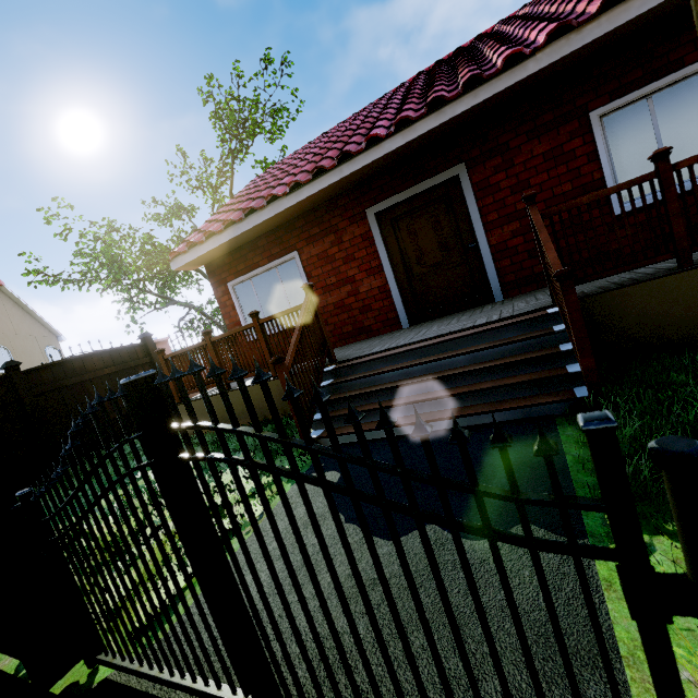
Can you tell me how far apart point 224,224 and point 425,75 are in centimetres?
596

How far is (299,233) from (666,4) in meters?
5.65

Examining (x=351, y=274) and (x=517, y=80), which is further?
(x=351, y=274)

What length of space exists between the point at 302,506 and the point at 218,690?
142 cm

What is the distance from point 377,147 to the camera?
5336 millimetres

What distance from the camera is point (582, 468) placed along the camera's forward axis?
2.20 metres

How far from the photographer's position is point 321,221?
6.66m

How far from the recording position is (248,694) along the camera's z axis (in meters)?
1.45

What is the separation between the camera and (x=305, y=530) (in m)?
2.59

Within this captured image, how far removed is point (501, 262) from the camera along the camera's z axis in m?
5.57

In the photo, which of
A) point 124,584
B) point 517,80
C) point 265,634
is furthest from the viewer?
point 517,80

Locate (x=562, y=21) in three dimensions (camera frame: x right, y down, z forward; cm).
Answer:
(250, -385, 410)

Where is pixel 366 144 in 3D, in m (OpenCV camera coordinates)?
(0.29, -3.35, 5.71)

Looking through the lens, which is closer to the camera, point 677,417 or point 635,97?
point 677,417

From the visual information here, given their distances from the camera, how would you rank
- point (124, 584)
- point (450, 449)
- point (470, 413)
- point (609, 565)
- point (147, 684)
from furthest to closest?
point (470, 413)
point (450, 449)
point (147, 684)
point (124, 584)
point (609, 565)

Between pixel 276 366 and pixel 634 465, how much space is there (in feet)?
10.4

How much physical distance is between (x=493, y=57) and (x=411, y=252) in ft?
9.69

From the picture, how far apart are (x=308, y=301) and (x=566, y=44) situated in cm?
441

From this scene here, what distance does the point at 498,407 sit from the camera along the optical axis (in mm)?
3184

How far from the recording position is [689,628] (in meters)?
1.25

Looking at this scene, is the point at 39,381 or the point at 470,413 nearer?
the point at 470,413

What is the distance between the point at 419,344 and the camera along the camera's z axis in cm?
430

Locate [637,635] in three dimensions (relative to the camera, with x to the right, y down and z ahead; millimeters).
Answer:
(1064, 1056, 1287)
